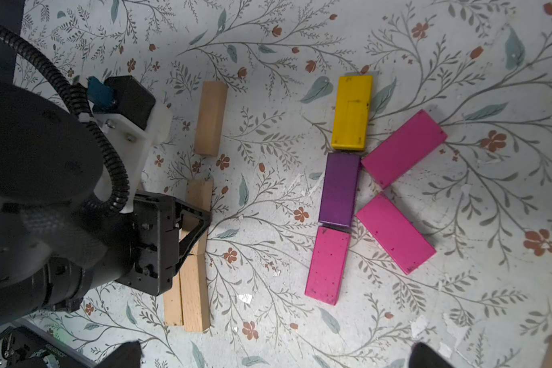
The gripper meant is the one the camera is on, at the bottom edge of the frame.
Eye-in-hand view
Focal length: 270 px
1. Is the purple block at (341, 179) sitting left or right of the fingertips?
Right.
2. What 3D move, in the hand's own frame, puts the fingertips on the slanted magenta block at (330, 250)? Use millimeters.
Right 46 millimetres / down 53 millimetres / forward 135 millimetres.
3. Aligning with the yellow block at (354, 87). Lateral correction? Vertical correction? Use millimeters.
Right 66 millimetres / up 67 millimetres.
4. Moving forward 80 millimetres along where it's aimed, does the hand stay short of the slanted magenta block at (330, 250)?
Yes.
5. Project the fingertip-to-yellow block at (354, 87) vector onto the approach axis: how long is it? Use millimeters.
194 millimetres.
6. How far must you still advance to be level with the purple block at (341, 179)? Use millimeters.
161 millimetres.
